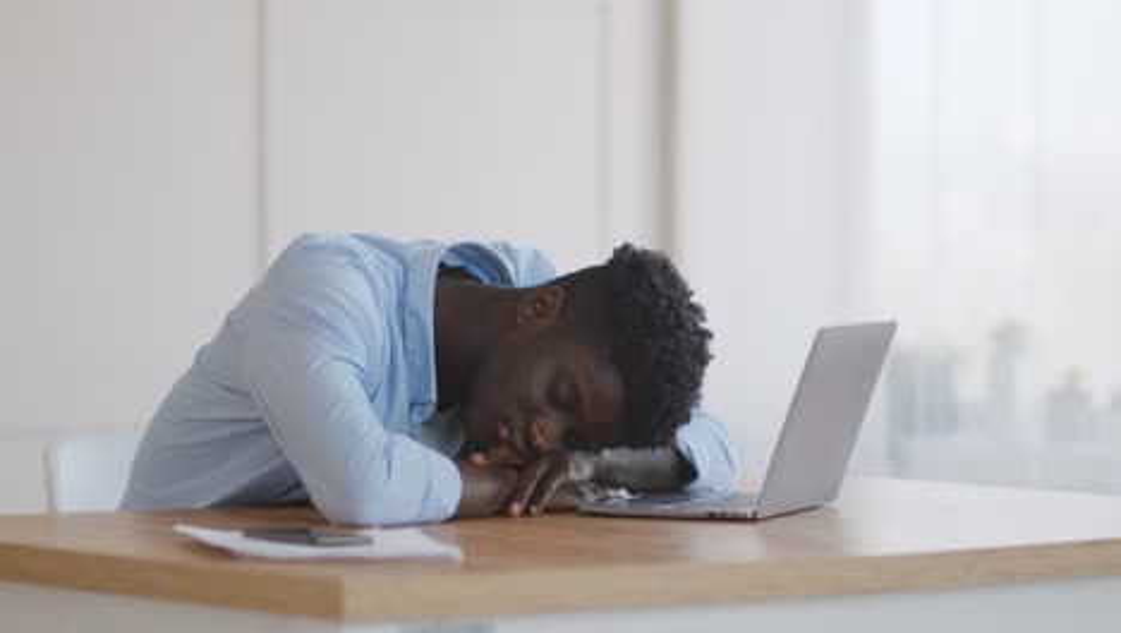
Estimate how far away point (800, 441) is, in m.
3.683
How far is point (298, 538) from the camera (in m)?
3.132
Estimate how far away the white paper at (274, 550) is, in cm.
305.2
